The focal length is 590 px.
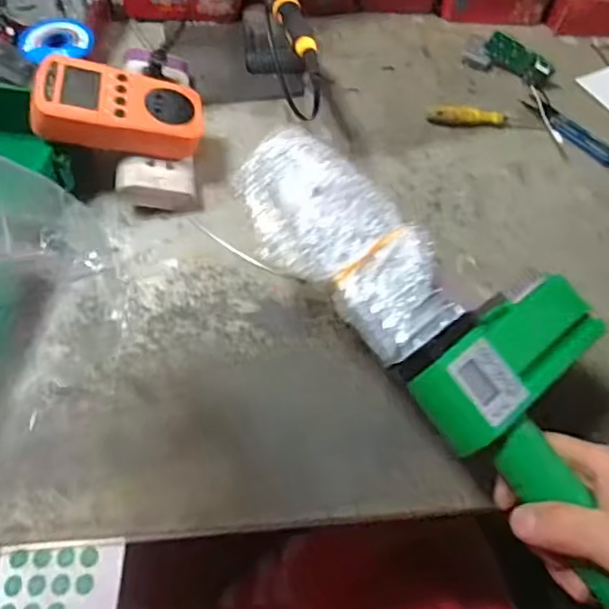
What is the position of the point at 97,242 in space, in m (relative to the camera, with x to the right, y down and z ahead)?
(-0.166, -0.054, 0.480)

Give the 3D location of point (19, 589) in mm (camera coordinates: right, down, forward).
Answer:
(-160, 152, 384)

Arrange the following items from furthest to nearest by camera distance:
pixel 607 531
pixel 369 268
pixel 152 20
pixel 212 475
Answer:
pixel 152 20 → pixel 212 475 → pixel 369 268 → pixel 607 531

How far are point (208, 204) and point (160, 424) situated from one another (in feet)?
0.599

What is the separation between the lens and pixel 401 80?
0.595 m

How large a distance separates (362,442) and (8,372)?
24.5 centimetres

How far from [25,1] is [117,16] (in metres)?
0.108

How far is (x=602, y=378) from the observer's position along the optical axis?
0.464 metres

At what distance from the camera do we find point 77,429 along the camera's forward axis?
1.365ft

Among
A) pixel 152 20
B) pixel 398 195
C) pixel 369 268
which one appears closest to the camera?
pixel 369 268

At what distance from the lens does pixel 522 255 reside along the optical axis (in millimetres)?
503

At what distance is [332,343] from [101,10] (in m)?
0.425

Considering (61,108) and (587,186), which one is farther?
(587,186)

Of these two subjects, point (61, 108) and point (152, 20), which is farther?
point (152, 20)

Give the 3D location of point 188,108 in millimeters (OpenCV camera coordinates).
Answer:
(-97, -164, 471)

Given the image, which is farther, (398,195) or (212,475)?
(398,195)

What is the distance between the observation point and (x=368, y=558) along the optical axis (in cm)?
60.8

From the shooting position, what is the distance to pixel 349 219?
1.236 ft

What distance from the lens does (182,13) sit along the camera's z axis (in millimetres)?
595

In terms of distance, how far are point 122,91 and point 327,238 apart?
0.717 ft

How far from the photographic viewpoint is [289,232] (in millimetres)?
373

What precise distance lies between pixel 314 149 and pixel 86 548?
0.274 meters

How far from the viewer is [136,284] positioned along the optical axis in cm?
46.4
